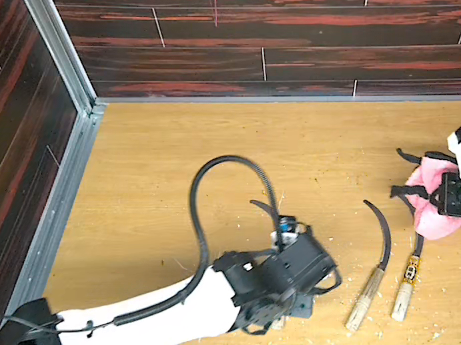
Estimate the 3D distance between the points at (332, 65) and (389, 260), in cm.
48.5
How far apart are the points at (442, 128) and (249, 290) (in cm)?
76.5
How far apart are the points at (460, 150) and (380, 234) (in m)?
0.289
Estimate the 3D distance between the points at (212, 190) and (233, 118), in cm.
20.6
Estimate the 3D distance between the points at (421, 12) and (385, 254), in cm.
51.9
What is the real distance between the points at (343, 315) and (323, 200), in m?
0.255
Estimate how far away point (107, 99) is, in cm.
125.0
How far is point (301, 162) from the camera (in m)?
1.106
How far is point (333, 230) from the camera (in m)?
0.999
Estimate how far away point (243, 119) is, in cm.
118.7
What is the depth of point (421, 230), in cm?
80.8
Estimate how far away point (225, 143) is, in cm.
115.7
